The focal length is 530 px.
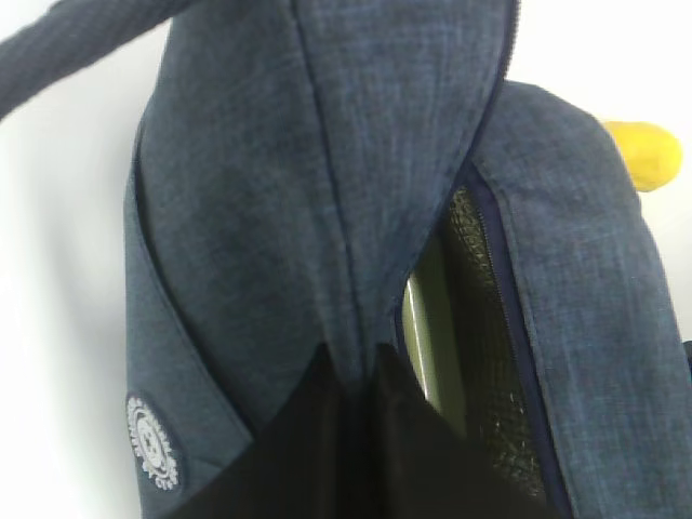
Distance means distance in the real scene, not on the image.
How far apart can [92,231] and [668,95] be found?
16.38 inches

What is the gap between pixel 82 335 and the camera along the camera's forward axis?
0.277m

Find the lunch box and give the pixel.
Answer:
[433, 323]

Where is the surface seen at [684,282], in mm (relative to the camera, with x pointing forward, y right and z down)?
(419, 265, 32)

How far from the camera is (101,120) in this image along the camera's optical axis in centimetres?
28.1

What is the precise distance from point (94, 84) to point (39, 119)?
32 mm

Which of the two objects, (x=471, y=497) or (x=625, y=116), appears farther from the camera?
(x=625, y=116)

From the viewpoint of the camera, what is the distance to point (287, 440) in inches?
2.96

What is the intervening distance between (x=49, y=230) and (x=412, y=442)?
0.257m

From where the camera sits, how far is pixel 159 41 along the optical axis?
0.951 feet

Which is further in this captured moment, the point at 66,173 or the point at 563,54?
the point at 563,54

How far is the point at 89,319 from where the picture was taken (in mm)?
279

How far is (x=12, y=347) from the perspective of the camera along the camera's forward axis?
26.7 centimetres

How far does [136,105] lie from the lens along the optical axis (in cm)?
28.7

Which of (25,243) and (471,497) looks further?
(25,243)

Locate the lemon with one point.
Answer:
(646, 152)

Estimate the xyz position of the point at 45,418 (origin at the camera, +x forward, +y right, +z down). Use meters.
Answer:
(0.271, -0.151, 0.089)

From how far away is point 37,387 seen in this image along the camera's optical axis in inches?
10.64
